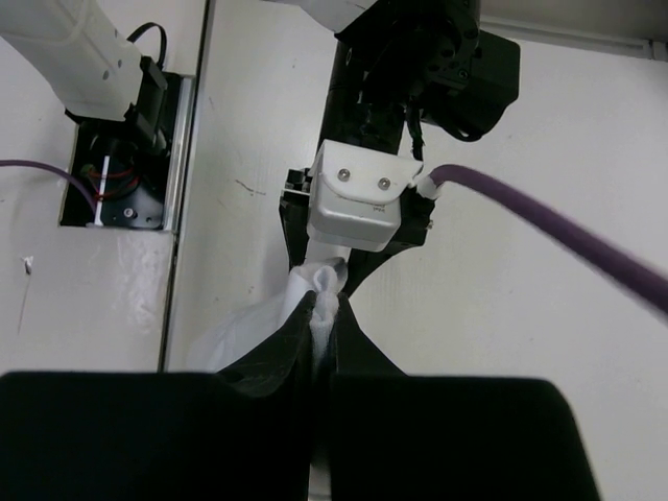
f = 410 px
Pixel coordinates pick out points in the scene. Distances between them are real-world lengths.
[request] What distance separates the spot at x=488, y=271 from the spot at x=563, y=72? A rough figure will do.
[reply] 328 millimeters.
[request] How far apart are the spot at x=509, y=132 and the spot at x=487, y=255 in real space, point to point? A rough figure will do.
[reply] 180 millimeters.
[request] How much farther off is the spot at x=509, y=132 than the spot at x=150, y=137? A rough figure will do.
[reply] 177 millimeters.
